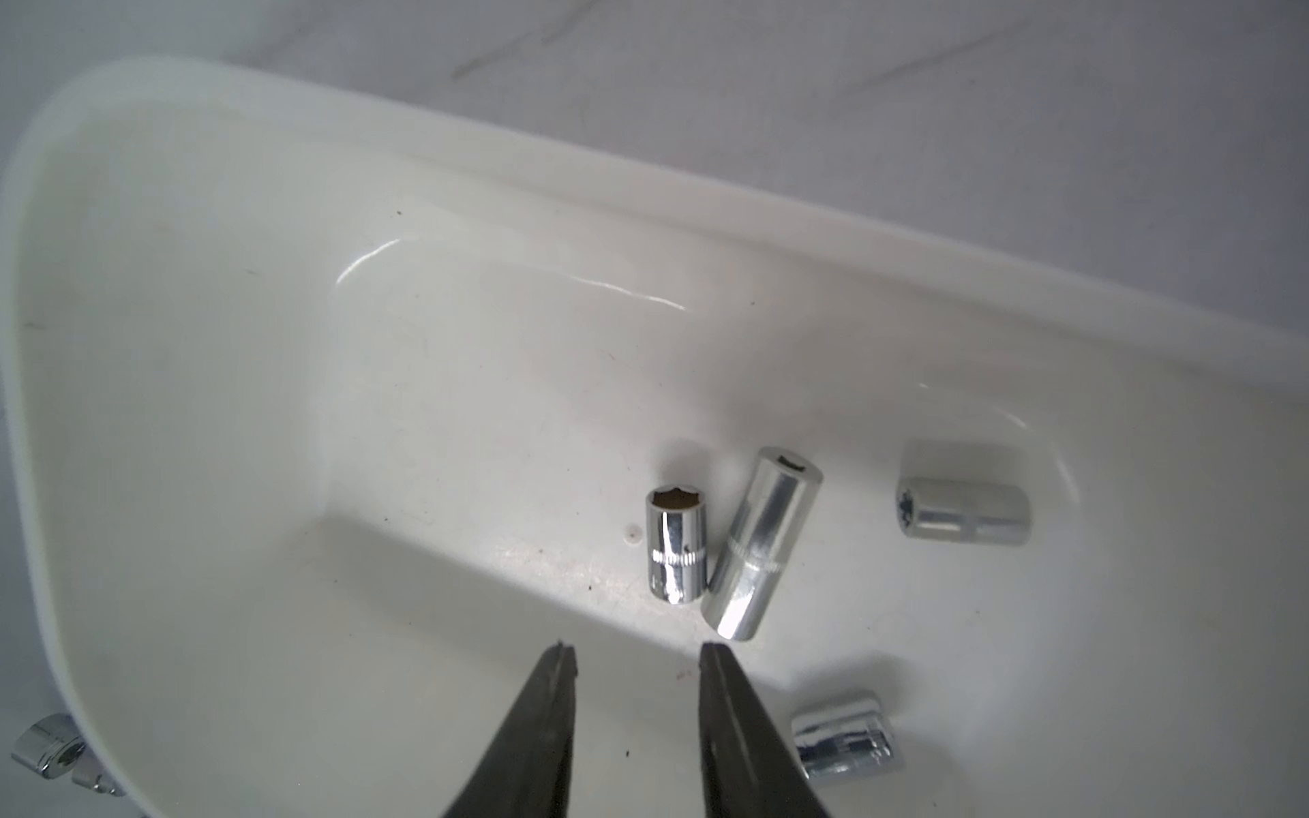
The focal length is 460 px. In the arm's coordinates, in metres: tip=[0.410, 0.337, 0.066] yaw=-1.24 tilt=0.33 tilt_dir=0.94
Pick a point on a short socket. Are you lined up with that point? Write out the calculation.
Short socket: pixel (675, 504)
Going straight down, the gripper lands at: (666, 575)
Gap right in the image ≈ 0.002 m
Gap up in the image ≈ 0.021 m
Image right, in the arm's axes = (cos(yaw), sin(yaw)) = (cos(-1.24), sin(-1.24)) = (0.325, -0.946)
Image up, in the arm's axes = (-sin(yaw), cos(yaw)) = (0.946, 0.325)
Move = gap right × image right + gap up × image up = 0.002 × (0.325, -0.946) + 0.021 × (0.946, 0.325) = (0.021, 0.005) m
New position = tip + move = (0.410, 0.337) + (0.021, 0.005) = (0.431, 0.342) m
Distance to move = √(0.021² + 0.005²) = 0.022 m
Lined up (within 0.02 m)? 0.022 ≥ 0.02, so no
